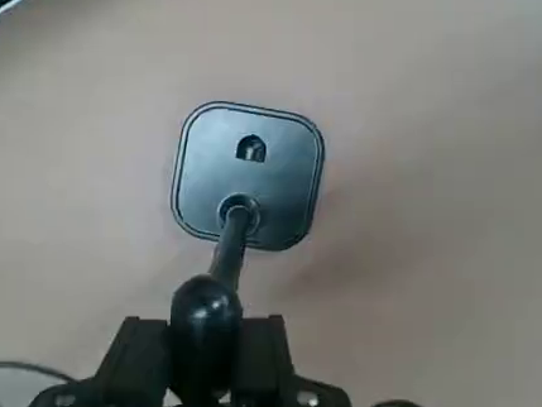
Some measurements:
Checking: how far is pixel (190,156) from the phone stand at (248,182)? I need it in millimeters.
Answer:
As the crow flies, pixel (190,156) to the phone stand at (248,182) is 55 mm.
Is the gap between the camera and pixel (195,97) smaller than 300 mm?
Answer:
no
Depth reading at the phone stand at (248,182)? I need it in millimeters.
Answer:
Relative to the camera, the phone stand at (248,182) sits at a depth of 421 mm.
what depth is pixel (190,156) at
I need it in millimeters.
Answer:
The estimated depth of pixel (190,156) from the camera is 419 mm.
Is the separation between pixel (182,142) and the camera under 200 mm?
Answer:
no
For the log: distance between pixel (123,4) and pixel (495,362)? I need it in millimeters.
Answer:
The distance from pixel (123,4) to pixel (495,362) is 466 mm.
What distance separates pixel (195,97) from pixel (430,46)? I need it in millimeters.
Answer:
Taking depth into account, pixel (195,97) and pixel (430,46) are 212 mm apart.
Tell me the distance from the camera to pixel (495,362). I need it in millimeters.
Answer:
Pixel (495,362) is at a depth of 459 mm.
